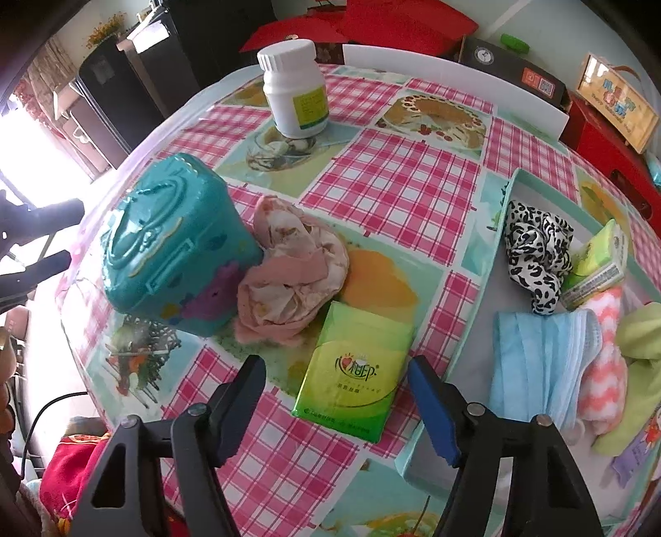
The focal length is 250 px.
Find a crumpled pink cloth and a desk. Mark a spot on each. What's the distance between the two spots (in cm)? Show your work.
Crumpled pink cloth: pixel (288, 277), depth ≈ 12.8 cm
Desk: pixel (395, 182), depth ≈ 18.0 cm
Offset in the image plane ≈ 10.5 cm
Depth offset = 18.0 - 12.8 = 5.2 cm
Straight-line distance = √(offset in the image plane² + depth offset²) = √(10.5² + 5.2²) = 11.7 cm
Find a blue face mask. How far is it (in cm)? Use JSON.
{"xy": [541, 362], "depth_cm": 9.3}
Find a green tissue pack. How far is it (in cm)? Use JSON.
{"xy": [355, 371], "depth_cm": 11.3}
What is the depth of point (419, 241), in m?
0.16
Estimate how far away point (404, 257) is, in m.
0.15
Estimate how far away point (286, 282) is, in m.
0.13
